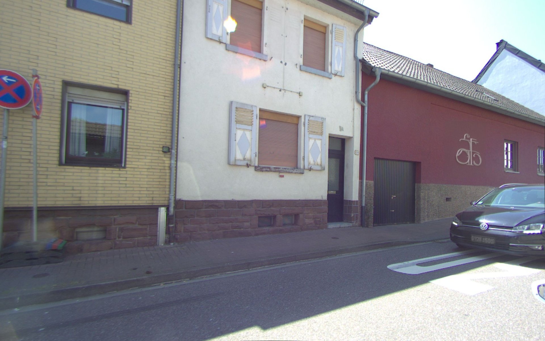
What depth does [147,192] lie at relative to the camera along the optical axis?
560 centimetres

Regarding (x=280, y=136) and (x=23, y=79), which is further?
(x=280, y=136)

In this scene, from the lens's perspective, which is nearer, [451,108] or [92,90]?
[92,90]

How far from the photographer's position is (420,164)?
10198mm

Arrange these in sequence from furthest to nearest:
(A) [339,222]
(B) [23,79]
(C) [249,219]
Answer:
(A) [339,222] > (C) [249,219] > (B) [23,79]

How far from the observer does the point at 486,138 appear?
12.8m

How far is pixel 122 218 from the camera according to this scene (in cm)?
539

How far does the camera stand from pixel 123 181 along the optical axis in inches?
213

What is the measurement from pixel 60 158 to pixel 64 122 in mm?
682

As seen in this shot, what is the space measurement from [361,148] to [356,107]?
48.0 inches

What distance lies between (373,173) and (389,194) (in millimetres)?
1077

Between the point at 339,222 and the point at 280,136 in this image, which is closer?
the point at 280,136

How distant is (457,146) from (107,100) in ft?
42.6

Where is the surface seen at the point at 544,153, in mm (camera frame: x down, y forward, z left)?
(-1105, 16482, -15908)

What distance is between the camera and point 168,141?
585 centimetres

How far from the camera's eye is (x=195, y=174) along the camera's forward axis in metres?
6.19

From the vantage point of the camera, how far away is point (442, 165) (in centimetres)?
1101

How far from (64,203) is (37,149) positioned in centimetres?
97

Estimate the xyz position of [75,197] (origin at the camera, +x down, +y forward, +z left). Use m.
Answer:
(0.42, 4.99, 3.57)

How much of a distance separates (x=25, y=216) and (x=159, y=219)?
2.11 meters

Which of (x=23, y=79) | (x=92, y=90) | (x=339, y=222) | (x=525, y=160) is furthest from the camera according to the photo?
(x=525, y=160)

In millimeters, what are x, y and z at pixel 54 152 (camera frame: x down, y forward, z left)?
(-335, 4889, 3852)

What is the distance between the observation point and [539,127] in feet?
51.2
